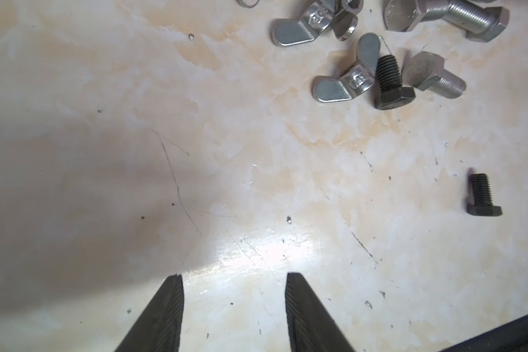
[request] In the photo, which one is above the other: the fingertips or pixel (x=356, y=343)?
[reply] the fingertips
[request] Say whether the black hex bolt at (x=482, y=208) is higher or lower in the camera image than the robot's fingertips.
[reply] higher
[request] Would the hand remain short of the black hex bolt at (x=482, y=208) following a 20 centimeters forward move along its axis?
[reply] no
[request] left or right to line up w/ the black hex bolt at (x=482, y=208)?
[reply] right
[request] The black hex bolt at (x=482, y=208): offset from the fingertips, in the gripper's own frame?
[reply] 20.8 centimeters right, then 4.1 centimeters down, then 9.9 centimeters forward
